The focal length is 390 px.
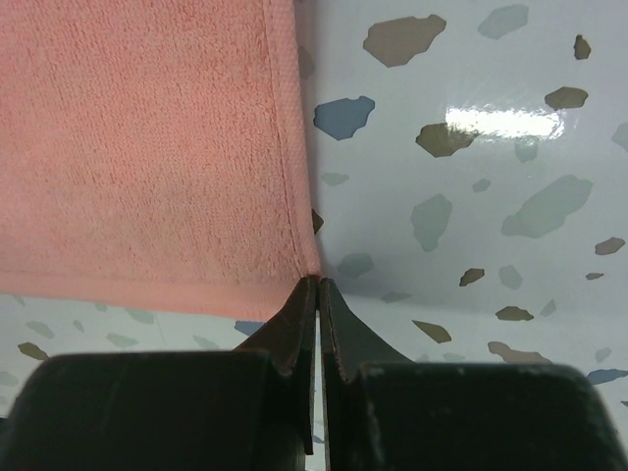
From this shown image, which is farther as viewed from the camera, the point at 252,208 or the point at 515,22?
the point at 252,208

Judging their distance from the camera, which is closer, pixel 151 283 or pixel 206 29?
pixel 206 29

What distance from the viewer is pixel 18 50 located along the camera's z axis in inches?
4.76

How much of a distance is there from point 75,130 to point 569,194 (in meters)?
0.17

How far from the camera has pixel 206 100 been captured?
0.12 metres

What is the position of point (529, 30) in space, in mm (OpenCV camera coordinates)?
(53, -53, 97)

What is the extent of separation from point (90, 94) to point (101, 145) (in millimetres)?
17

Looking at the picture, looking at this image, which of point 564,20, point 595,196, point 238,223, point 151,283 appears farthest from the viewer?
point 151,283

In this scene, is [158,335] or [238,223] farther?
[158,335]

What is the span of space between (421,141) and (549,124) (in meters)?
0.04

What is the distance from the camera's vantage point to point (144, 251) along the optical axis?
158 millimetres

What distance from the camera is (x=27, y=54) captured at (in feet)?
0.40

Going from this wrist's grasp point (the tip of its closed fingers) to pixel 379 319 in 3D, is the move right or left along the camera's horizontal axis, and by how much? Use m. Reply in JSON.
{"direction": "right", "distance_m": 0.025}

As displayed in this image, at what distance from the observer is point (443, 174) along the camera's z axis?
12.1 cm

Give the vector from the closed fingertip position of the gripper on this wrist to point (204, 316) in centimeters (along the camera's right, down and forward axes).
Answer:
(-5.2, 1.6, 2.6)

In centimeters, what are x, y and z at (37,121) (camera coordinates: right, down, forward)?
(-10.0, -4.2, 13.4)

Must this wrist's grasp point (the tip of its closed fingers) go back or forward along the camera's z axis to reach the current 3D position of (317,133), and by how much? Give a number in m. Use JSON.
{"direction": "back", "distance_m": 0.029}

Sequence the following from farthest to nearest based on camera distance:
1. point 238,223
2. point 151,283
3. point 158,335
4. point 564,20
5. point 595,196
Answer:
point 158,335 → point 151,283 → point 238,223 → point 595,196 → point 564,20

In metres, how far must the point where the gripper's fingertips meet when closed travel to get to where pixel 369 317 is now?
0.03

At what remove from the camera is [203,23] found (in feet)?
0.35

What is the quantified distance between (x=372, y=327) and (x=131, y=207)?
107 millimetres

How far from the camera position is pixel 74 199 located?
15.0cm

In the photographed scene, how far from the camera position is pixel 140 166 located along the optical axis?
0.14m

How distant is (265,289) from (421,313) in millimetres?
64

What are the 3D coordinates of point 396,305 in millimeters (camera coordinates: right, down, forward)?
(30, 26, 154)

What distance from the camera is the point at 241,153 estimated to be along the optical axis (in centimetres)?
12.6

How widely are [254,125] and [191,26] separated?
0.104 ft
